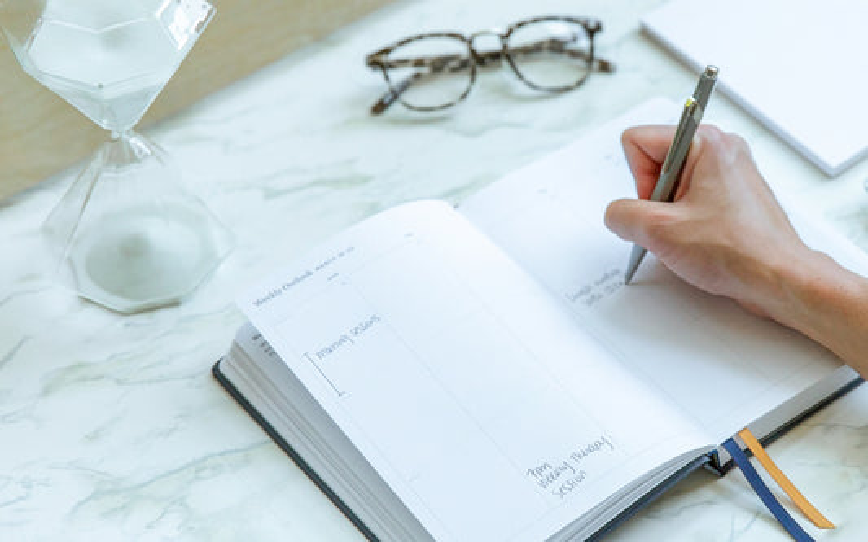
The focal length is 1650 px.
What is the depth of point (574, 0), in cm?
104.5
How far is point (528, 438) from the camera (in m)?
0.806
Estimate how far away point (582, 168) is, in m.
0.931
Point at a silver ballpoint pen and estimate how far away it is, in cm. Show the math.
Pixel: (678, 153)
Edge pixels: (626, 282), (712, 65)
Apparent size = √((712 − 626)² + (282 − 65)²) = 233 px
Actual size ≈ 12.0 cm
Distance = focal length × actual size ÷ apparent size = 1650 × 12.0 ÷ 233 = 85.0 cm
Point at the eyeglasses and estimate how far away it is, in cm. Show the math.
Pixel: (458, 62)
Edge pixels: (373, 69), (591, 46)
Apparent size = √((591 − 373)² + (69 − 46)²) = 219 px
Actual size ≈ 13.5 cm
Distance = focal length × actual size ÷ apparent size = 1650 × 13.5 ÷ 219 = 101.7 cm
